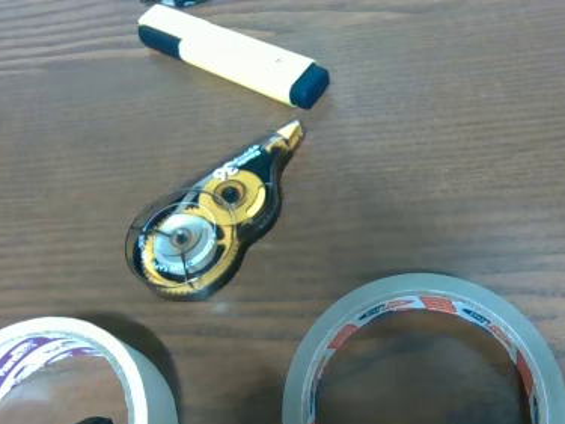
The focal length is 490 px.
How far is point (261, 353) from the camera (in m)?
0.189
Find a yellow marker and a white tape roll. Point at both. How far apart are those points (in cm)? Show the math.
Yellow marker: at (262, 67), depth ≈ 24.3 cm
White tape roll: at (416, 291), depth ≈ 18.0 cm
Offset across the image ≈ 12.8 cm
Depth offset = 24.3 - 18.0 = 6.3 cm
Total distance = √(offset across the image² + depth offset²) = √(12.8² + 6.3²) = 14.3 cm
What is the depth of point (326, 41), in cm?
26.4
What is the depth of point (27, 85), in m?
0.279
